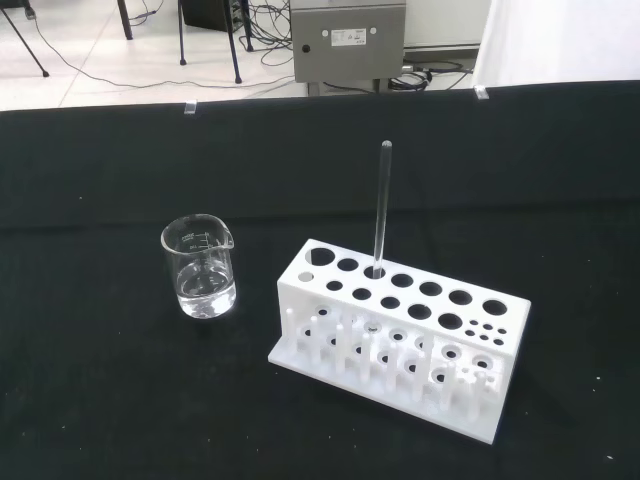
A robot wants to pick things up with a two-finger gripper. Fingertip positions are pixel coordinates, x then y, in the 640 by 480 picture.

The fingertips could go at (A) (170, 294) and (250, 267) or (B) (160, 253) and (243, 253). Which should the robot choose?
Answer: B

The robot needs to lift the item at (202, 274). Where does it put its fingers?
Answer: [[156, 261], [240, 244]]

